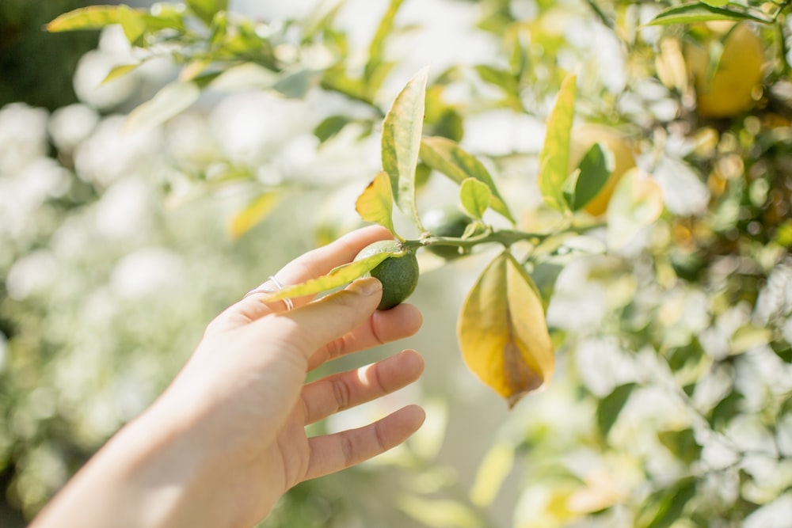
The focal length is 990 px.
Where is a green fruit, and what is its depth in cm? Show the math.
Location: (393, 272)
Edge pixels: (382, 240), (402, 300)
Size in pixels = sqrt((402 - 382)^2 + (300 - 240)^2) = 63 px
Real size: about 3.1 cm
Distance = focal length * real size / size in pixels = 990 * 3.1 / 63 = 48.7 cm
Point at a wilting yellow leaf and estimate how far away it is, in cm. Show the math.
Location: (506, 331)
Edge pixels: (495, 258), (515, 402)
Size in pixels = sqrt((515 - 495)^2 + (402 - 258)^2) = 145 px
Real size: about 7.2 cm
Distance = focal length * real size / size in pixels = 990 * 7.2 / 145 = 49.2 cm
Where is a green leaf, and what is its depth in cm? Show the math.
Location: (405, 143)
Edge pixels: (401, 210), (421, 69)
Size in pixels = sqrt((421 - 401)^2 + (210 - 69)^2) = 142 px
Real size: about 6.6 cm
Distance = focal length * real size / size in pixels = 990 * 6.6 / 142 = 46.0 cm
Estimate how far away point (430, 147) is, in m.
0.495
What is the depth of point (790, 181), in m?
0.600
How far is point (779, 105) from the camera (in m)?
0.593
